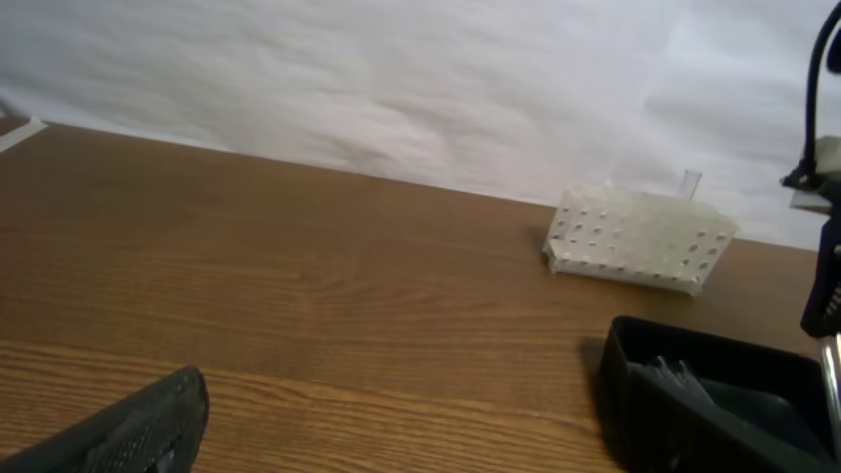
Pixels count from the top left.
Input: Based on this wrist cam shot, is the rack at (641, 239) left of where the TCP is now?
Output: No.
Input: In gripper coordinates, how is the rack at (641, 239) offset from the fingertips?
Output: Right: 22.9 centimeters; down: 13.5 centimeters; forward: 35.8 centimeters.
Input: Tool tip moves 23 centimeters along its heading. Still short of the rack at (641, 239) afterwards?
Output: Yes.
